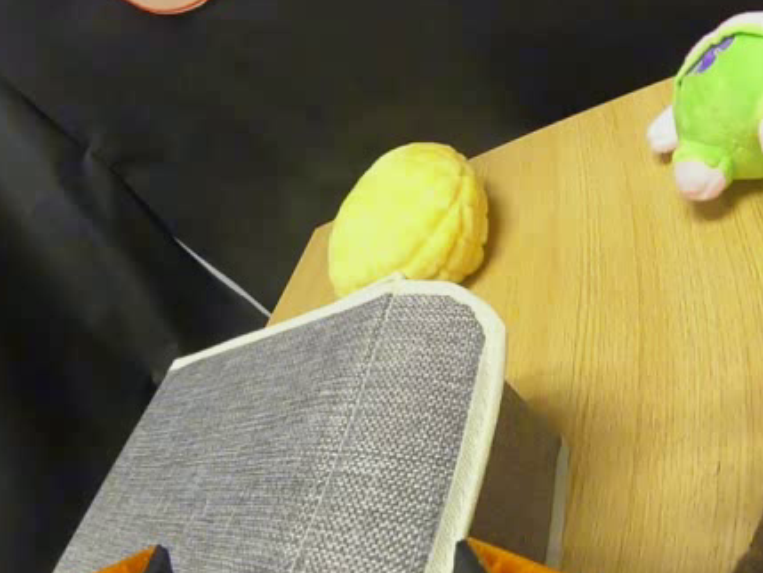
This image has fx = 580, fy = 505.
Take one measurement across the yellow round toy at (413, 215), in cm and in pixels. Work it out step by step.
True size ≈ 15.1 cm
Opposite edges: (325, 226), (490, 207)
Size in pixels = sqrt((490 - 325)^2 + (226 - 207)^2) = 166 px
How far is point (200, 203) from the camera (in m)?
0.986
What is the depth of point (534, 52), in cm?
58.5
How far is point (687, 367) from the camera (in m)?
0.293
